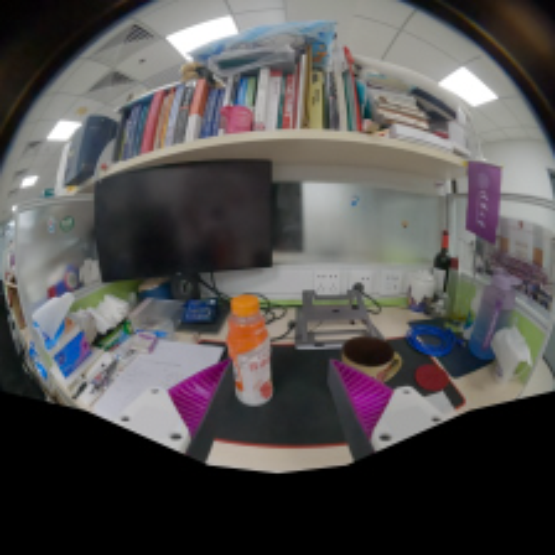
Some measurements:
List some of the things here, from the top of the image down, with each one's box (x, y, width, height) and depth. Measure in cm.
- book: [282, 74, 13, 55], 40.1 cm
- book: [186, 79, 22, 62], 42.3 cm
- book: [173, 82, 23, 62], 43.0 cm
- book: [198, 87, 20, 52], 42.7 cm
- book: [141, 89, 23, 65], 43.2 cm
- black monitor: [94, 161, 179, 121], 54.2 cm
- orange juice bottle: [228, 295, 45, 111], 25.9 cm
- blue cable coil: [406, 325, 52, 32], 49.7 cm
- brown cup: [342, 337, 59, 45], 32.5 cm
- white paper sheet: [92, 339, 131, 82], 39.9 cm
- red round coaster: [414, 364, 34, 27], 31.5 cm

